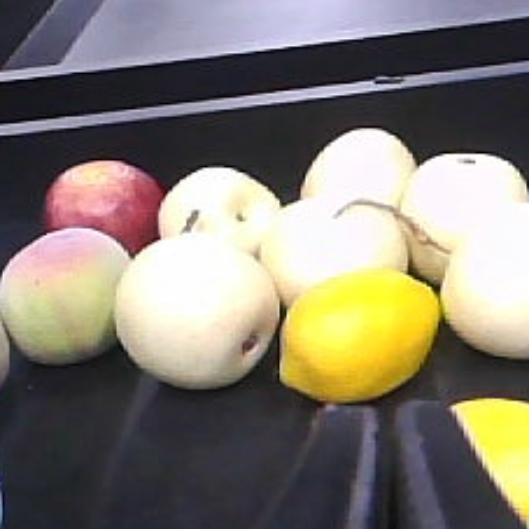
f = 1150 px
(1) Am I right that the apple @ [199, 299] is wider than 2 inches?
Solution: Yes
